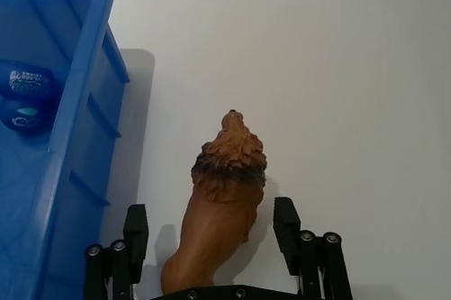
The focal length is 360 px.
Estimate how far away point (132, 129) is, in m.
0.24
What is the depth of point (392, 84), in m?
0.24
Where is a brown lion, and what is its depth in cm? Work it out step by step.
Position in the image: (220, 209)
Edge pixels: (189, 199), (256, 218)
Apparent size = sqrt((256 - 189)^2 + (218 - 199)^2) = 70 px
Actual size: about 3.1 cm
Depth = focal length * actual size / apparent size = 360 * 3.1 / 70 = 15.9 cm
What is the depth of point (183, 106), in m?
0.25
